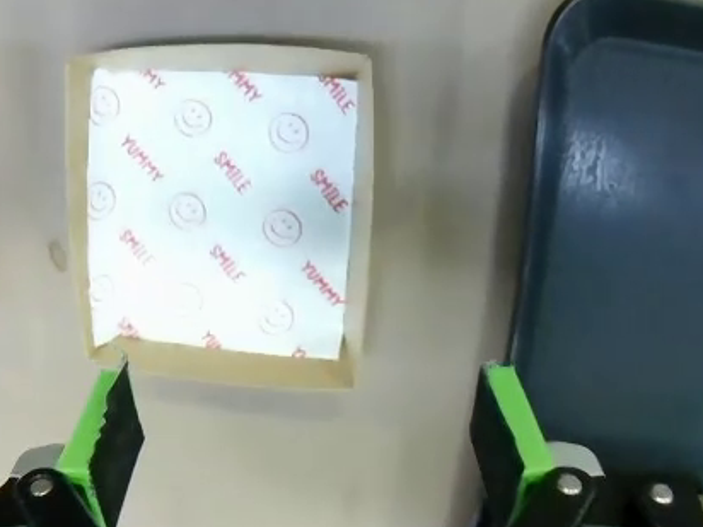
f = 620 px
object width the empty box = 14.0 centimetres.
